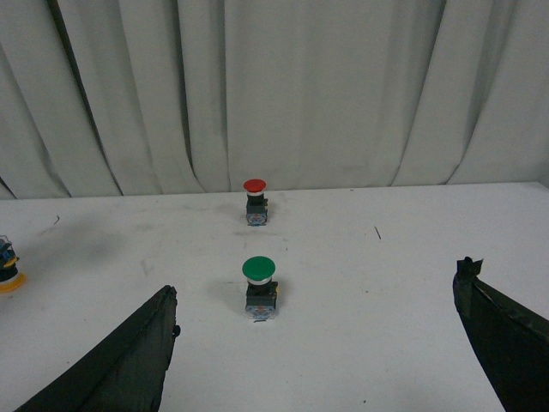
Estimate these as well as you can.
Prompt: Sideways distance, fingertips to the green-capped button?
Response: left: 2.8 cm

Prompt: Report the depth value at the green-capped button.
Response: about 39.2 cm

